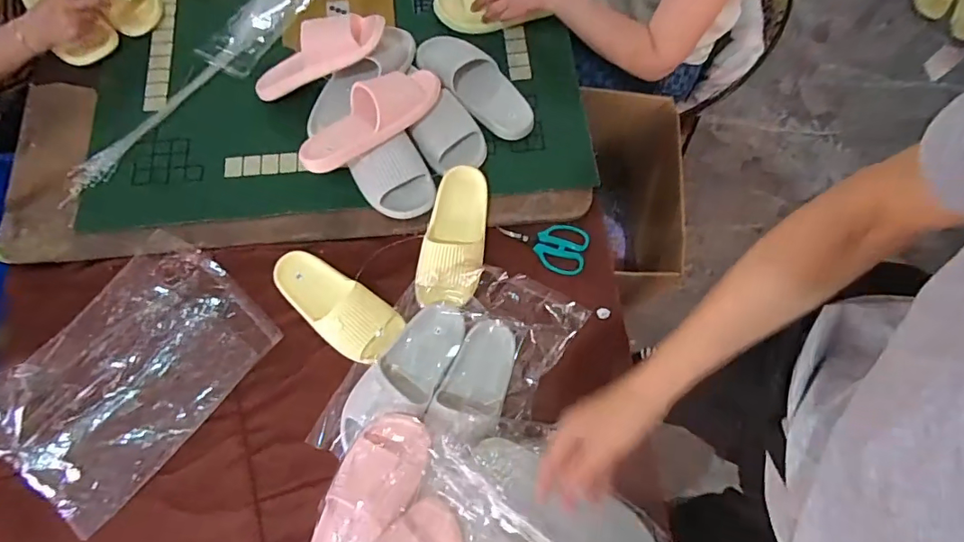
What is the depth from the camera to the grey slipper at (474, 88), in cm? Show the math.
Edges: (429, 38), (531, 132)
Actual span across the line of sight ≈ 24.6 cm
Apparent span = sqrt((531 - 429)^2 + (132 - 38)^2) = 139 px
Focal length ≈ 500 px
Depth = focal length * actual span / apparent span = 500 * 24.6 / 139 = 88.5 cm
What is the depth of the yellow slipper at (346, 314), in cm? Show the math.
Edges: (276, 262), (390, 347)
Actual span across the line of sight ≈ 22.1 cm
Apparent span = sqrt((390 - 276)^2 + (347 - 262)^2) = 142 px
Depth = focal length * actual span / apparent span = 500 * 22.1 / 142 = 77.8 cm
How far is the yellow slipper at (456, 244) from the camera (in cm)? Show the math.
Edges: (466, 165), (443, 303)
Actual span across the line of sight ≈ 22.3 cm
Apparent span = sqrt((466 - 443)^2 + (303 - 165)^2) = 140 px
Depth = focal length * actual span / apparent span = 500 * 22.3 / 140 = 79.6 cm
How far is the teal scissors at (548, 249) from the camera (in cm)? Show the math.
Edges: (500, 232), (587, 232)
Actual span across the line of sight ≈ 14.6 cm
Apparent span = 587 - 500 = 87 px
Depth = focal length * actual span / apparent span = 500 * 14.6 / 87 = 83.9 cm
